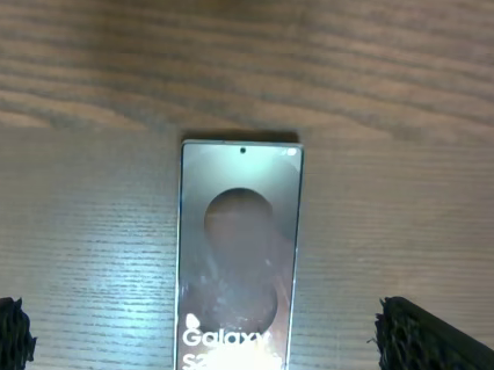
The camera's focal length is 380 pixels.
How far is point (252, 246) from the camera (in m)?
0.24
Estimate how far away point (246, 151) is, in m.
0.23
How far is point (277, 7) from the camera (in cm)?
22.9
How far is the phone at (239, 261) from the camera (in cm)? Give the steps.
Actual size ~ 7.6 cm
Opposite edges: (178, 259), (295, 264)
Size in pixels = sqrt((295 - 178)**2 + (264 - 259)**2) = 117 px
Distance from the camera = focal length * actual size / size in pixels = 380 * 7.6 / 117 = 24.7 cm
